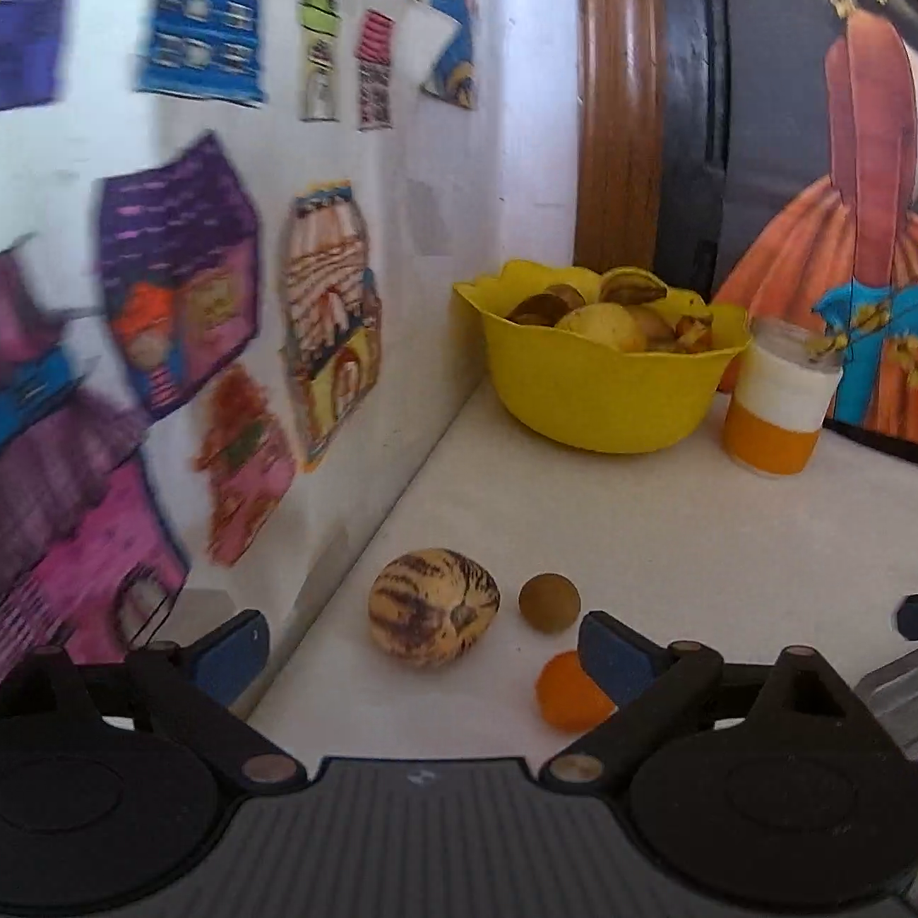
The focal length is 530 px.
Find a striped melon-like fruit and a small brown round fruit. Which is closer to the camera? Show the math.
Striped melon-like fruit: at (433, 606), depth ~ 19.5 cm
Small brown round fruit: at (550, 601), depth ~ 22.5 cm
Compare the depths: 19.5 < 22.5
Closer to the camera: striped melon-like fruit
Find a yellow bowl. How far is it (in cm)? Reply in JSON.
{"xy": [601, 395], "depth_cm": 29.7}
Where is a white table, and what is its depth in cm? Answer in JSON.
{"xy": [736, 551], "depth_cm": 27.2}
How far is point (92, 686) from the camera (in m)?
0.078
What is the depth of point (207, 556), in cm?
14.6
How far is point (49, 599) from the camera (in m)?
0.097
